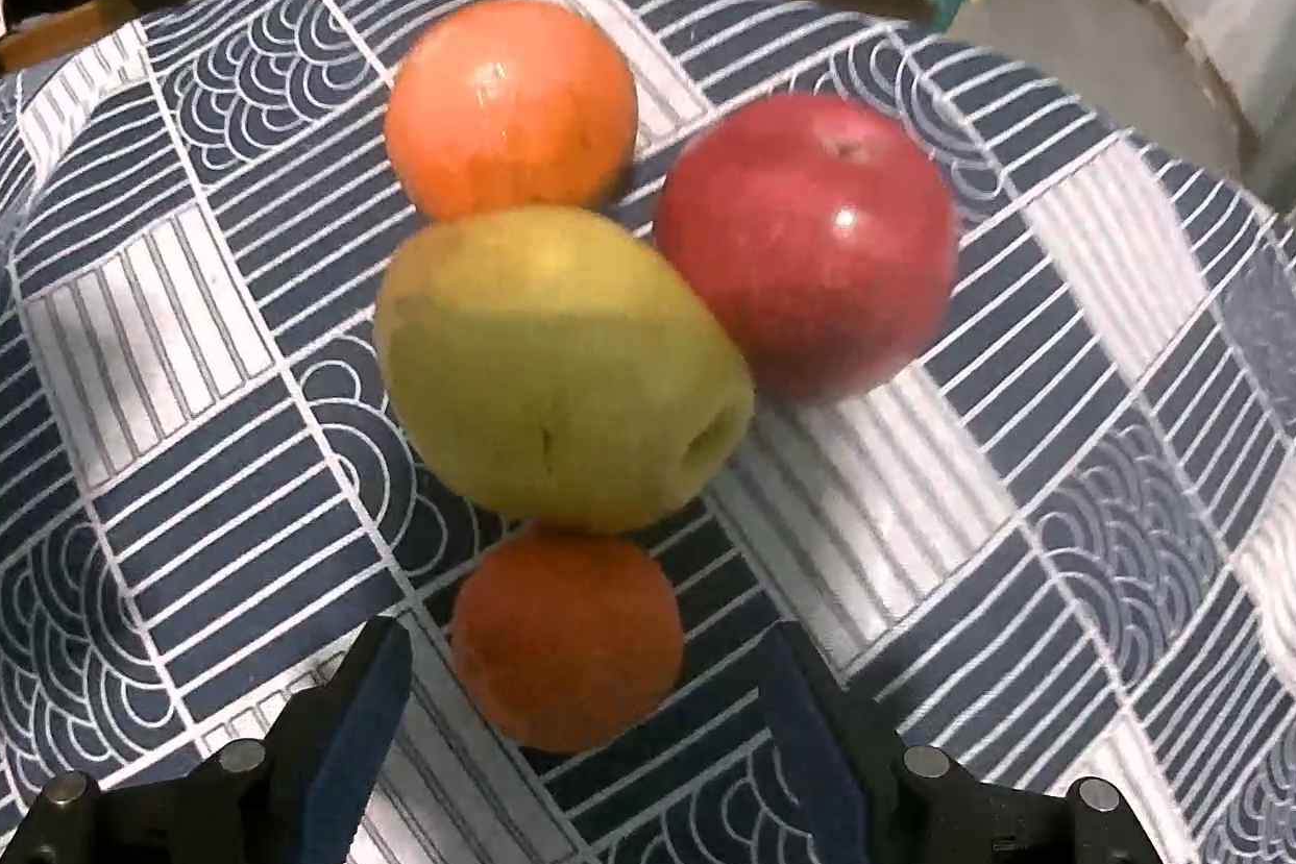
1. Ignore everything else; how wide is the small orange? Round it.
2 in.
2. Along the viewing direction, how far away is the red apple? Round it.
4 in.
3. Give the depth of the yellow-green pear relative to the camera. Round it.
4 in.
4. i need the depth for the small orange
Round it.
4 in.
